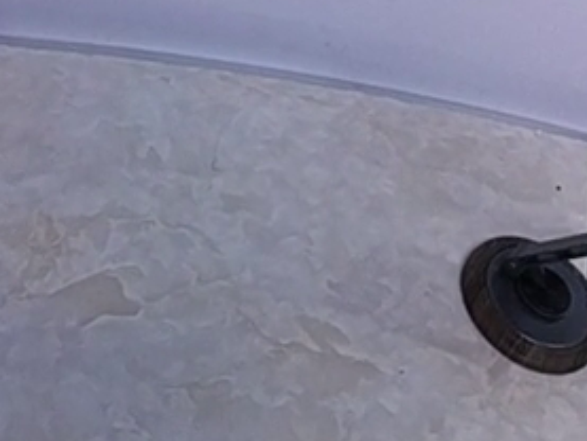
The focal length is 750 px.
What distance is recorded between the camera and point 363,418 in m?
0.343

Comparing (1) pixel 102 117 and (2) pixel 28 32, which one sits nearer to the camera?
(1) pixel 102 117

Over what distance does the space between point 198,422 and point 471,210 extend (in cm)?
22.9

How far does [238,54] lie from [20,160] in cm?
18.9

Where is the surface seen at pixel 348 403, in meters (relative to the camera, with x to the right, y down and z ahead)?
(0.026, 0.087, 0.347)

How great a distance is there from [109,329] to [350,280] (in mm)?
131

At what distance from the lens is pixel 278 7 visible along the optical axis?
497 millimetres

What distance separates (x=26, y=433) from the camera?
0.296 m

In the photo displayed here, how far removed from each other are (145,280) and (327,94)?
203 mm

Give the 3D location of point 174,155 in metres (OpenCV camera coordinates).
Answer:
(-0.068, -0.038, 0.428)

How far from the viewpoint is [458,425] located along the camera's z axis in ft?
1.159

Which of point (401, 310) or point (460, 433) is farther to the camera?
point (401, 310)

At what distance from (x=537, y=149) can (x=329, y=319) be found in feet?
0.787

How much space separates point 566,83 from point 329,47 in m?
0.189

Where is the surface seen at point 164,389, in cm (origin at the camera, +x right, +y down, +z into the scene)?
(-5.8, 7.5, 32.8)

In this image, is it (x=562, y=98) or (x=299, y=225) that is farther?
(x=562, y=98)

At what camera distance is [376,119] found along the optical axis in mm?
495

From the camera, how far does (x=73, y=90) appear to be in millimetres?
444

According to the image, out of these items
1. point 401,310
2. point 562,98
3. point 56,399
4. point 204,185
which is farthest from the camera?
point 562,98

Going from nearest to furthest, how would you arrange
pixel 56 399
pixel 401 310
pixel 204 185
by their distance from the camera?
pixel 56 399, pixel 401 310, pixel 204 185

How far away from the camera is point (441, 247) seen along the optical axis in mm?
432

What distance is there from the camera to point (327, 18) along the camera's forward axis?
506 mm

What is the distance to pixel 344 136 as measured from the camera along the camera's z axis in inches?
18.69
